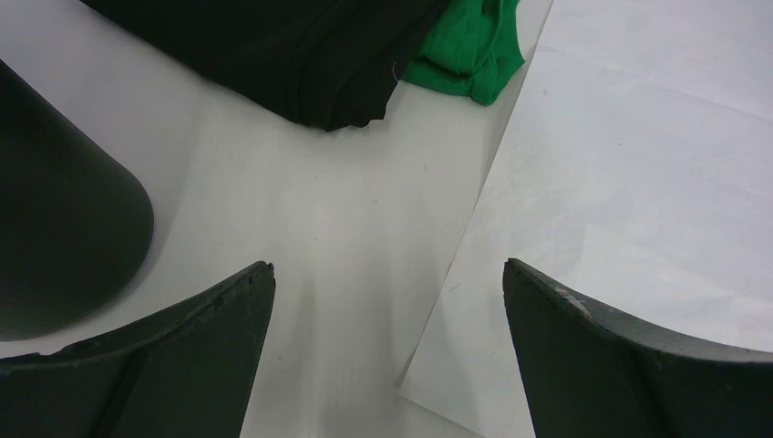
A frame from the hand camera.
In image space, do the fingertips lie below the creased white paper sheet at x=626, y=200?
Yes.
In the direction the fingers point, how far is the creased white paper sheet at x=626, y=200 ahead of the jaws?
Around 0.071 metres forward.
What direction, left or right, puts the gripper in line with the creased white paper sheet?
It's right for the creased white paper sheet.
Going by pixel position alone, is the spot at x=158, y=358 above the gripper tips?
No.
